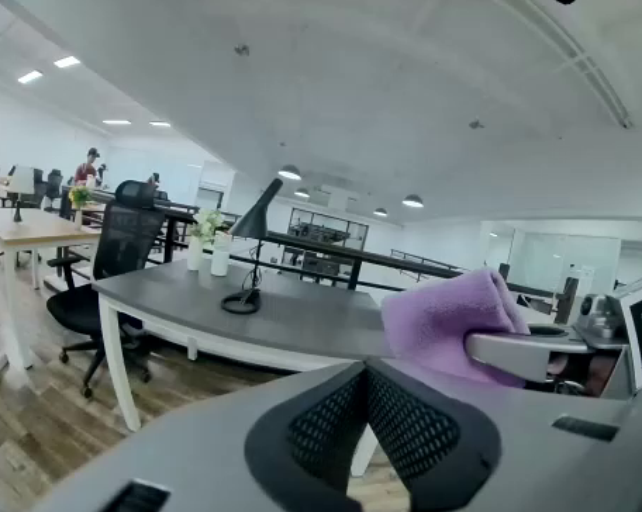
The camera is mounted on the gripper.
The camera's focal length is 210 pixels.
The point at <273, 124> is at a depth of 437.2 cm.
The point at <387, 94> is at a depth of 281.8 cm.
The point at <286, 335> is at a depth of 68.6 cm.
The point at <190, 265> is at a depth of 108.9 cm.
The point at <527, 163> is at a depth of 260.1 cm.
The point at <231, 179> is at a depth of 571.4 cm.
